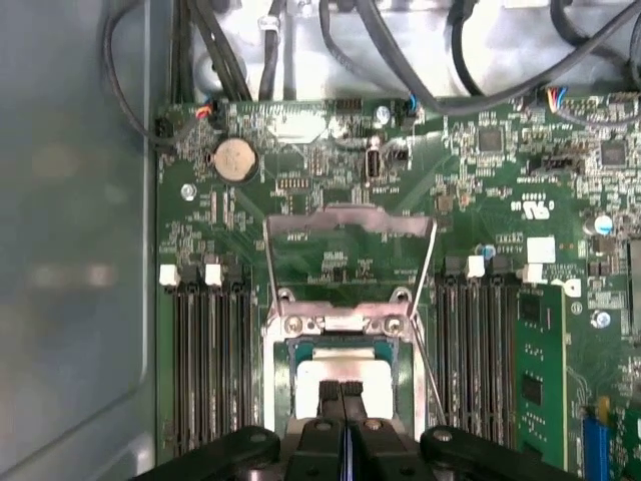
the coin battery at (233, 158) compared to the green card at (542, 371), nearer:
green card
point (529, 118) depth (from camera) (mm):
189
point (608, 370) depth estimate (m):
0.183
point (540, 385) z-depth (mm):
162
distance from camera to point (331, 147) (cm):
19.2
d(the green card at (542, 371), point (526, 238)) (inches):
2.4
